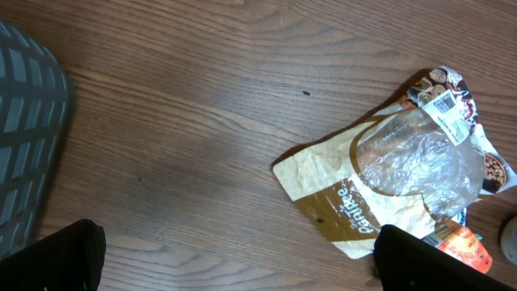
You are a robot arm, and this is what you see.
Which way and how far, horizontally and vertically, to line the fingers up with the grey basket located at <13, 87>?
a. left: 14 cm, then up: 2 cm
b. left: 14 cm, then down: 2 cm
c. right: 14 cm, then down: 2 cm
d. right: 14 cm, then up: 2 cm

a.

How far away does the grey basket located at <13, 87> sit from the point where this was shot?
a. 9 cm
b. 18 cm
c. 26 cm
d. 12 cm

b.

